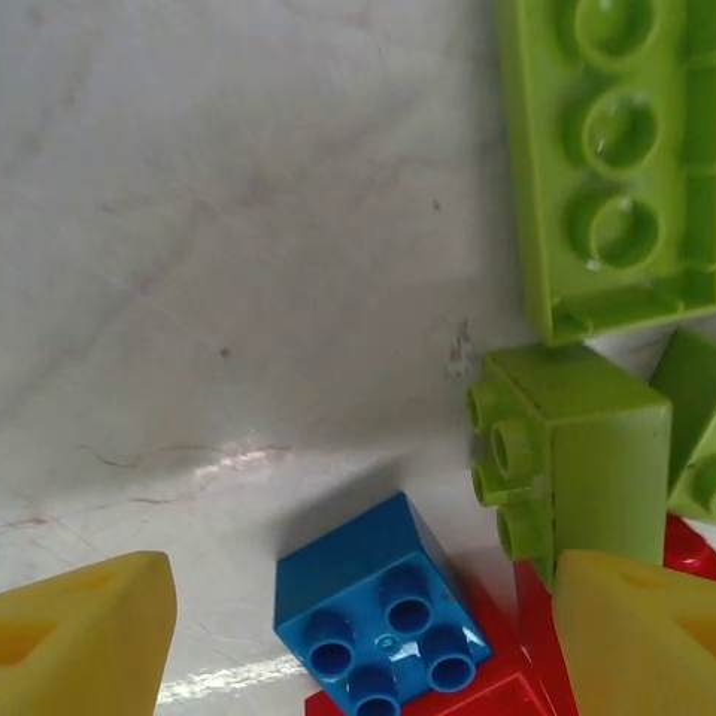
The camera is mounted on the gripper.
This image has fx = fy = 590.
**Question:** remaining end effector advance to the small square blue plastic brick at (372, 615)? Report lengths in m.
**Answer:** 0.007

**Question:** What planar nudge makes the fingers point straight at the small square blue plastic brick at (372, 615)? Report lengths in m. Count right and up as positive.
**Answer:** [+0.002, -0.016]

